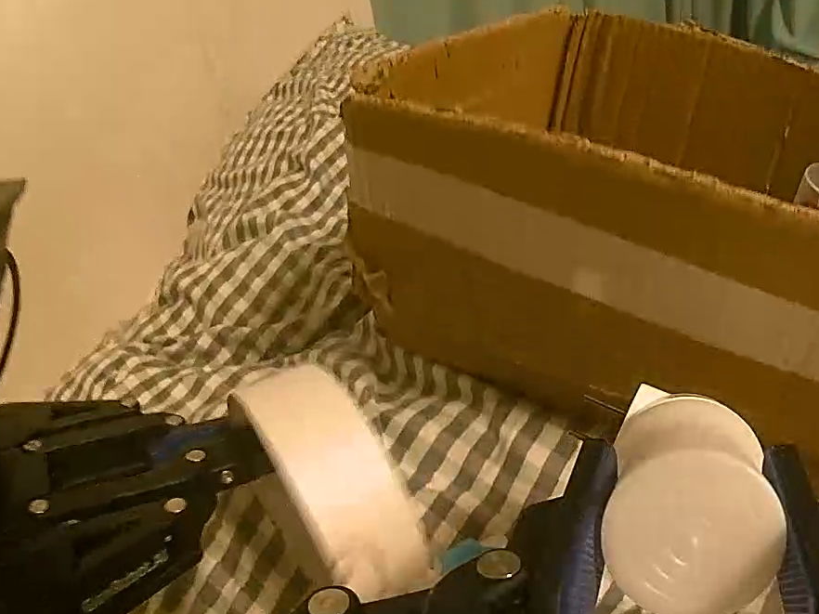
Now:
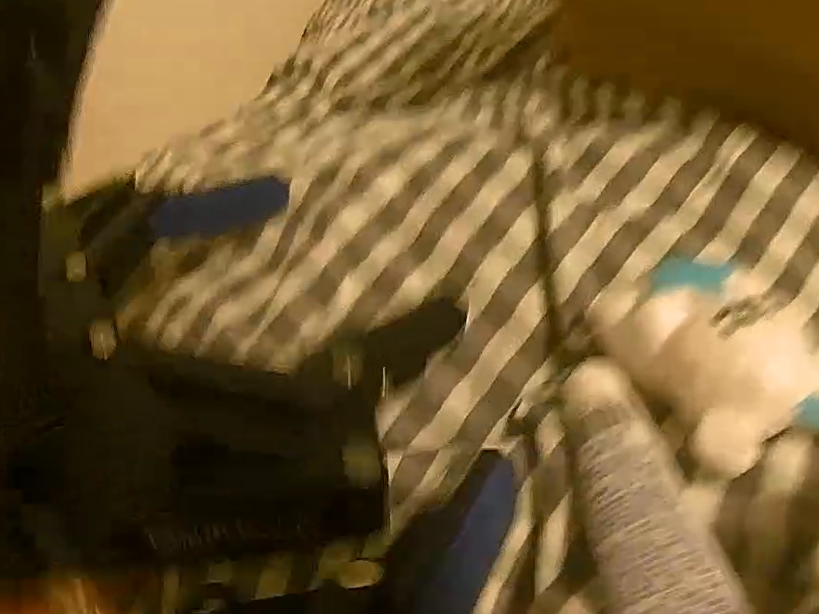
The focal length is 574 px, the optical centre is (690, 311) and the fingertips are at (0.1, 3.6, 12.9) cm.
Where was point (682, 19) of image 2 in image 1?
[455, 330]
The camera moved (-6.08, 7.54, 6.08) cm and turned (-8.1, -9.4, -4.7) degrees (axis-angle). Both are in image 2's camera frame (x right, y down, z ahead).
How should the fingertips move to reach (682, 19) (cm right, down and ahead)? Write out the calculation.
Match in image 1: (455, 330)
Lens distortion: too large to triangulate
Depth: about 19.9 cm
Right of the camera: about -0.3 cm
Down from the camera: about -11.1 cm
Offset = (right, down, depth) - fingertips = (-0.3, -11.1, 19.9) - (0.1, 3.6, 12.9) = (-0.4, -14.7, 7.0) cm
Between the fingers? no
